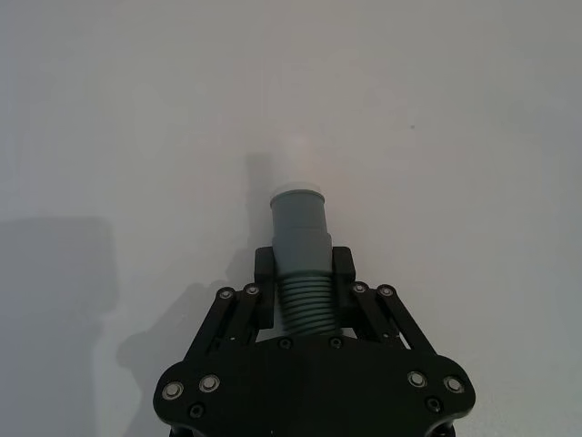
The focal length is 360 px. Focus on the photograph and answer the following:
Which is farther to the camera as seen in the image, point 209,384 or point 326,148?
point 326,148

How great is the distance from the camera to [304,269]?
15.3 centimetres

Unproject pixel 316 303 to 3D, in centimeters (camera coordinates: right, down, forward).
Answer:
(1.1, 3.5, 14.8)

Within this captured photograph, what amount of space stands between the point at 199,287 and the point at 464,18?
0.25 meters

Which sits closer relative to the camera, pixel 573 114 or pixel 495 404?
pixel 495 404

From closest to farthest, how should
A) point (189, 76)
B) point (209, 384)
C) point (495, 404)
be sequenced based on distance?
point (209, 384) < point (495, 404) < point (189, 76)

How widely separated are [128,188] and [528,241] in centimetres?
21.1

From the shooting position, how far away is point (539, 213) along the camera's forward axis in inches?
7.58

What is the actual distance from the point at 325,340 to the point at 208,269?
8.1cm

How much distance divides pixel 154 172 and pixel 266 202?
6.3 cm

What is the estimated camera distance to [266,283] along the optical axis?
15.2cm

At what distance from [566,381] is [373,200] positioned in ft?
0.39

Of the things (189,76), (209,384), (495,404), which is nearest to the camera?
(209,384)

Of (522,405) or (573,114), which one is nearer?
(522,405)

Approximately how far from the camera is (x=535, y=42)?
250mm

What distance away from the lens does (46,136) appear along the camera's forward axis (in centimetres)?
19.5

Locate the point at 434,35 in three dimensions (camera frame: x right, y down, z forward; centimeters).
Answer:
(9.6, -12.3, 23.6)

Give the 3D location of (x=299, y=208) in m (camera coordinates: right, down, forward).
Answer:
(0.004, -0.005, 0.164)

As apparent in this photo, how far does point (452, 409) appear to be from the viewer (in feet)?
0.31

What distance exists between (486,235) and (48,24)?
285 mm

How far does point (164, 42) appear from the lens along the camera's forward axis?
0.22 m

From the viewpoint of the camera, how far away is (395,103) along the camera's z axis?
210 mm

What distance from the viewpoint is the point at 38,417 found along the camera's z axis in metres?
0.15
